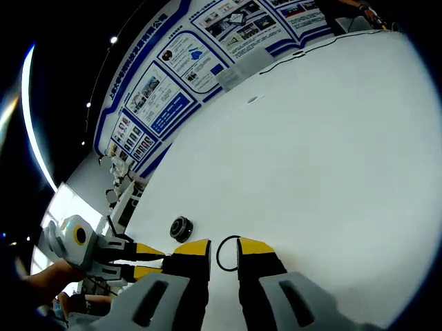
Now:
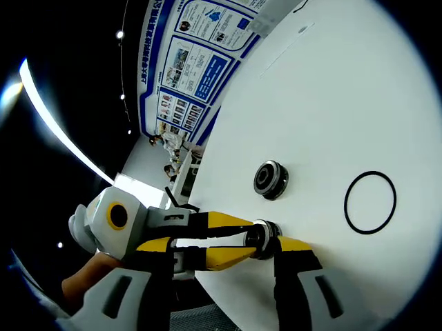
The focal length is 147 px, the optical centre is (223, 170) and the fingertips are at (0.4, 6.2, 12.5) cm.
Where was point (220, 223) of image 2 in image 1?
[144, 251]
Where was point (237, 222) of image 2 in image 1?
[154, 252]
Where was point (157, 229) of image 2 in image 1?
[103, 249]
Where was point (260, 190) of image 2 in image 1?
[172, 235]
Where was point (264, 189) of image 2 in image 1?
[175, 234]
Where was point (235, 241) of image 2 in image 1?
[153, 264]
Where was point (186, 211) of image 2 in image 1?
[123, 240]
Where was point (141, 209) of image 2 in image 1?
[93, 234]
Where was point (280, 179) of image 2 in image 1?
[186, 230]
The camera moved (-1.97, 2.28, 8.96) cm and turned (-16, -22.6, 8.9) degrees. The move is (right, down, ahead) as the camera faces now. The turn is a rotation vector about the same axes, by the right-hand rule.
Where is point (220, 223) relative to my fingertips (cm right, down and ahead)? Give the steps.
In image 1: (144, 251)
Lens distortion: too large to triangulate
Estimated depth ~ 13.9 cm
Right of the camera ~ -0.3 cm
Down from the camera ~ 5.3 cm
Offset = (right, down, depth) - fingertips = (-0.3, 5.3, 13.9) - (0.4, 6.2, 12.5) = (-0.7, -0.9, 1.4) cm
Is that point where the fingertips would close? maybe
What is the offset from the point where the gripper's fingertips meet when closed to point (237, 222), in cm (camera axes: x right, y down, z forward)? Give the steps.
In image 1: (154, 252)
Lens distortion: too large to triangulate
Estimated depth ~ 14.0 cm
Right of the camera ~ 1.3 cm
Down from the camera ~ 5.2 cm
Offset = (right, down, depth) - fingertips = (1.3, 5.2, 14.0) - (0.4, 6.2, 12.5) = (0.9, -1.0, 1.5) cm
Is that point where the fingertips would close? maybe
